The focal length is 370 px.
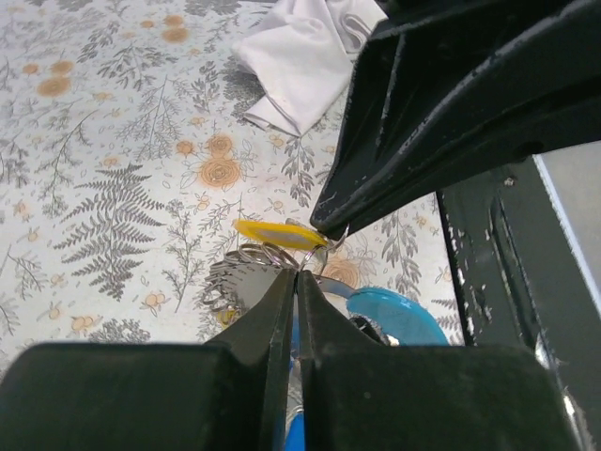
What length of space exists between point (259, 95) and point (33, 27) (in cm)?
36.3

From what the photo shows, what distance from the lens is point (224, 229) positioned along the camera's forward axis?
0.35 meters

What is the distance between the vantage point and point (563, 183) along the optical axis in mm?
401

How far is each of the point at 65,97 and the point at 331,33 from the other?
344mm

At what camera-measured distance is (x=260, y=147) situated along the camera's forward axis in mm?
415

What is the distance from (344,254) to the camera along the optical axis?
0.34 metres

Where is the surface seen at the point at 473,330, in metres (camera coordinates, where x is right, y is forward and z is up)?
(0.146, 0.309, -0.085)

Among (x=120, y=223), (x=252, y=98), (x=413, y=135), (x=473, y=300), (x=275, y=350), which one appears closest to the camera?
(x=275, y=350)

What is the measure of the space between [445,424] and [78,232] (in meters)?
0.39

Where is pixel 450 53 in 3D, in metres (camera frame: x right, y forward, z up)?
(0.050, 0.123, 0.060)

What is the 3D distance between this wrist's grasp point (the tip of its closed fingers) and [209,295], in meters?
0.19

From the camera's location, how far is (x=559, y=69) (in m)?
0.09

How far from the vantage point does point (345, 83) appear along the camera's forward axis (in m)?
0.46

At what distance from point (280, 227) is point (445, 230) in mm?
261

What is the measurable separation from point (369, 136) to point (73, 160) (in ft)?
1.23

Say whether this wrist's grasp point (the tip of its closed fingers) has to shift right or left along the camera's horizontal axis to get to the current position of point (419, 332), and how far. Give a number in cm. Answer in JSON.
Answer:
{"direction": "right", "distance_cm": 5.5}

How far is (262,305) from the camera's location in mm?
103

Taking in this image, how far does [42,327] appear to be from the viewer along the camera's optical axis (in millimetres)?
296

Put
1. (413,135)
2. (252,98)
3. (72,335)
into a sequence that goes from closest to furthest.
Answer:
(413,135)
(72,335)
(252,98)

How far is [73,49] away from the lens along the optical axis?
0.50 metres

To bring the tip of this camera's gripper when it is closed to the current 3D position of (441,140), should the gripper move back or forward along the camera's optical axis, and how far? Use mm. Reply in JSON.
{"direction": "back", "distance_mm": 36}

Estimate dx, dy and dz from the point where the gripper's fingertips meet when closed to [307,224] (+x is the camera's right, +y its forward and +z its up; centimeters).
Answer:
(0.8, 21.2, 2.5)

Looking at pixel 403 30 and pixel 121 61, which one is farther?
pixel 121 61

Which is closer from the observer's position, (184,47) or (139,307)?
(139,307)

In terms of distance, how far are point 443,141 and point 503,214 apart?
1.008 ft

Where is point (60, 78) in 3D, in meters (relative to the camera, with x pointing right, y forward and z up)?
(-0.313, 0.466, 0.196)
